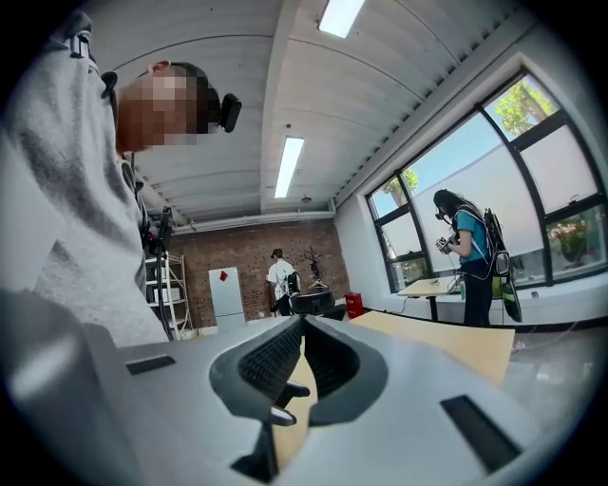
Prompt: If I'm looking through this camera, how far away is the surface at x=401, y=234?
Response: 8.0 feet

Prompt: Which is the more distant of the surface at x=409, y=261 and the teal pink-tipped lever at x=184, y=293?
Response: Teal pink-tipped lever not found

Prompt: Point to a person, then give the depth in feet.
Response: x=282, y=281, 7.7 feet

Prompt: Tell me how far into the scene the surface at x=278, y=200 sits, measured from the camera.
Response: 10.5 feet

